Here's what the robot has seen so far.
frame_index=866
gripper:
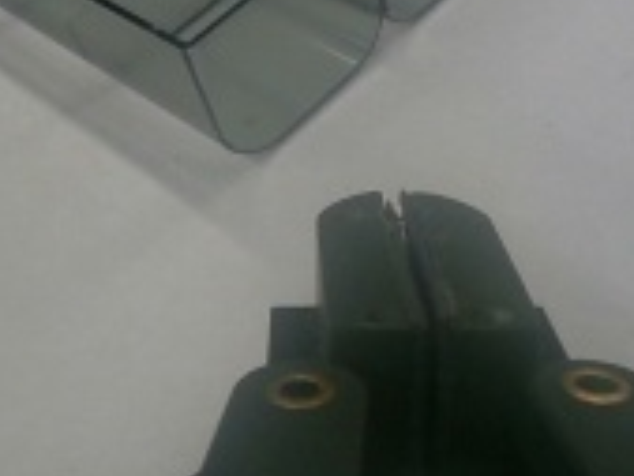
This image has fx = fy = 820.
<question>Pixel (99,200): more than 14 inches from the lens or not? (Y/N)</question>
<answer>N</answer>
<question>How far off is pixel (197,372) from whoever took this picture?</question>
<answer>7.1 inches</answer>
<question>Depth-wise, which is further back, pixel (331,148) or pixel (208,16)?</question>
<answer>pixel (208,16)</answer>
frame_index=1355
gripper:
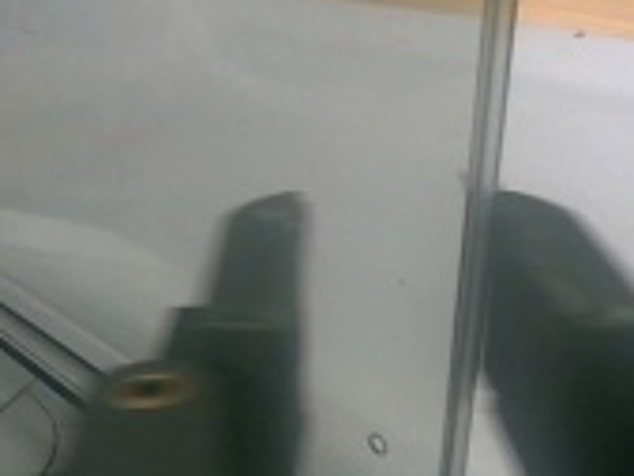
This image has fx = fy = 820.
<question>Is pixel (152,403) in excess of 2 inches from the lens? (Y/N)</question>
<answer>Y</answer>
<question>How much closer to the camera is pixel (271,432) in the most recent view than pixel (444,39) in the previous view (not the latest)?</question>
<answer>6.1 inches</answer>
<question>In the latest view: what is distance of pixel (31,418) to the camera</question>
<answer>8.6 inches</answer>
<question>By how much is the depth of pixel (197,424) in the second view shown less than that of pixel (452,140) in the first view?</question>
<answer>5.6 inches</answer>
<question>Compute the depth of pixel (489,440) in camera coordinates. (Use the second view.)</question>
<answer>6.8 inches</answer>
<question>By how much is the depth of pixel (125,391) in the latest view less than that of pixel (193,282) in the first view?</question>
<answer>4.9 inches</answer>
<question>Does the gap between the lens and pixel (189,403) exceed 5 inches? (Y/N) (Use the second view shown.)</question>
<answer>N</answer>
